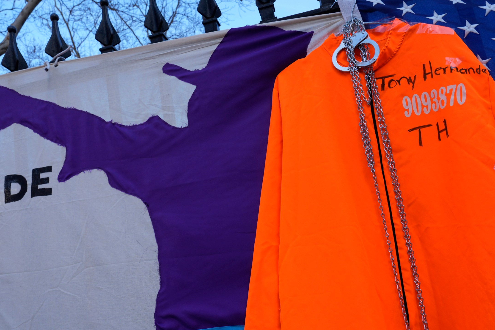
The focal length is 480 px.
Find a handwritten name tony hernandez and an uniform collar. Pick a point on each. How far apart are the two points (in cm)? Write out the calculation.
Handwritten name tony hernandez: at (427, 75), depth ≈ 79.1 cm
Uniform collar: at (379, 36), depth ≈ 83.9 cm
Offset across the image ≈ 10.3 cm
Depth offset = 83.9 - 79.1 = 4.8 cm
Total distance = √(offset across the image² + depth offset²) = √(10.3² + 4.8²) = 11.4 cm
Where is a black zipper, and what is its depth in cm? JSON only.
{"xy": [390, 213], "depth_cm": 76.7}
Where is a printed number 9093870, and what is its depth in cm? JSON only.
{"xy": [434, 100], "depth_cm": 77.7}
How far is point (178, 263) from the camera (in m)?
0.972
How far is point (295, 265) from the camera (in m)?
0.726
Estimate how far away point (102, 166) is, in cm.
104.5
